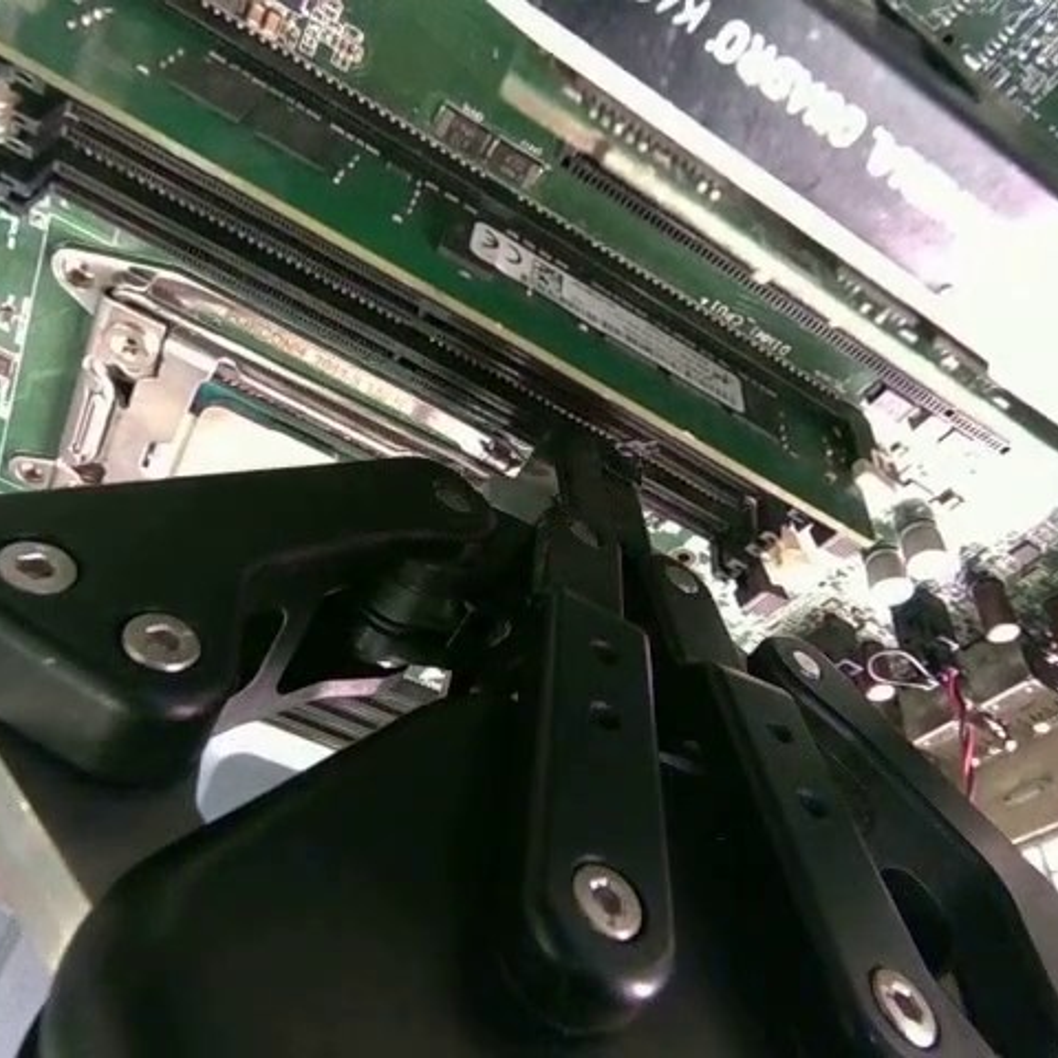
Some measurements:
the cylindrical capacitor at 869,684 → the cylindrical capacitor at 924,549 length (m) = 0.04
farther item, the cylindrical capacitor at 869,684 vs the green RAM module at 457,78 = cylindrical capacitor
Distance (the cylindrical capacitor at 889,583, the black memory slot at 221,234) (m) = 0.14
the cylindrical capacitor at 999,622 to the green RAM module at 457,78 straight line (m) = 0.14
